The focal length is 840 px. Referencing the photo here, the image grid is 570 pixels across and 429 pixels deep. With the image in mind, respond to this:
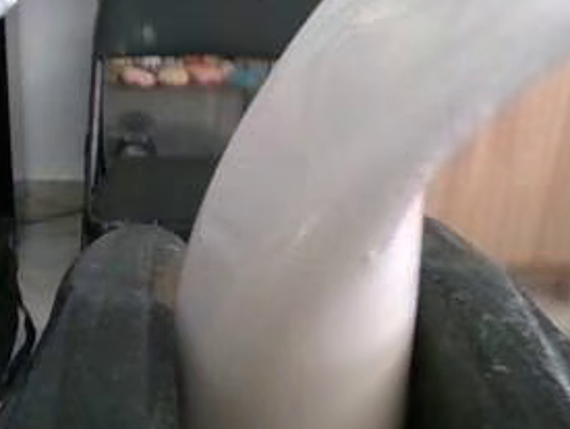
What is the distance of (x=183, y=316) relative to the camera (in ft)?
0.23

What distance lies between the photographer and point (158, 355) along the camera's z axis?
0.07 metres

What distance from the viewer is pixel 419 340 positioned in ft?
0.22

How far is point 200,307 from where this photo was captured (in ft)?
0.23

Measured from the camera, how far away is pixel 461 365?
0.07 m

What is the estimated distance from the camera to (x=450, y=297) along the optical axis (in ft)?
0.23

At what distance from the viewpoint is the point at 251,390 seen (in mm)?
66

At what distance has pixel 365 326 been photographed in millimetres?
65
